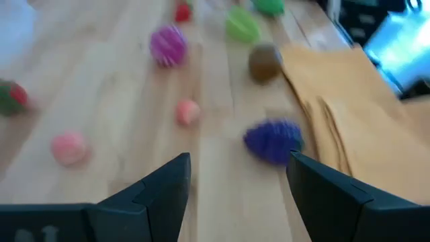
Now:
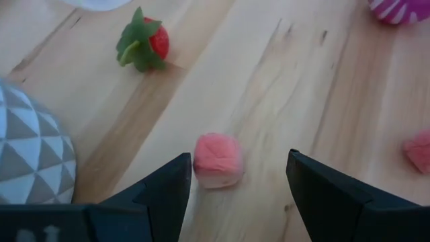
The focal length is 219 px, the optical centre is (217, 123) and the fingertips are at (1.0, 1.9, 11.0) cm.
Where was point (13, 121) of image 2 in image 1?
out of view
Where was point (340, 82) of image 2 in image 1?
[145, 96]
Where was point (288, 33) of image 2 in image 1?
[112, 78]
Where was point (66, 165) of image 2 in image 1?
out of view
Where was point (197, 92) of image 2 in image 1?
[53, 120]
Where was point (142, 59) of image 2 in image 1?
[6, 107]
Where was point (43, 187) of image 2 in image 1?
out of view
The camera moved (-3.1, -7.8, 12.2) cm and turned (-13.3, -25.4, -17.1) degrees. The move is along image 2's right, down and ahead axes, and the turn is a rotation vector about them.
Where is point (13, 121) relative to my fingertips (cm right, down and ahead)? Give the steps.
In image 1: out of view, so can't triangulate
Depth by eye ~ 9.3 cm
Right of the camera = (x - centre x) * depth / focal length = (13 - 217) * 9.3 / 219 = -8.7 cm
Down from the camera = (y - centre y) * depth / focal length = (121 - 123) * 9.3 / 219 = -0.1 cm
Offset = (right, down, depth) - fingertips = (-8.7, -0.1, 9.3) - (1.0, 1.9, 11.0) = (-9.7, -2.0, -1.7) cm
Between the fingers? no
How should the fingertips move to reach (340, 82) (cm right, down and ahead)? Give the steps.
In image 1: (145, 96)
Lens distortion: small
Without the rotation = (145, 96) rotated by (13.3, 25.4, 17.1) degrees = (262, 37)
Disparity in x = 262 - 340 = -78 px
Pixels from centre = 262 - 217 = 45 px
Depth = (focal length * move right - pixels from centre * move ahead) / disparity = (219 * (-3.1) - 45 * 12.2) / (-78) = (-678.9 - 549) / (-78) = -1227.9 / (-78) = 15.7 cm
Right of the camera = (x - centre x) * depth / focal length = (340 - 217) * 15.7 / 219 = 8.8 cm
Down from the camera = (y - centre y) * depth / focal length = (82 - 123) * 15.7 / 219 = -2.9 cm
Offset = (right, down, depth) - fingertips = (8.8, -2.9, 15.7) - (1.0, 1.9, 11.0) = (7.8, -4.8, 4.7) cm
Between the fingers? no
